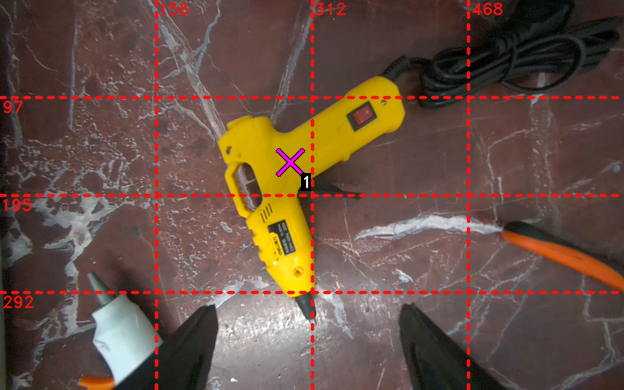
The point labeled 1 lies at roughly 5 inches from the camera.
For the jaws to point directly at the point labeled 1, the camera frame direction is up.
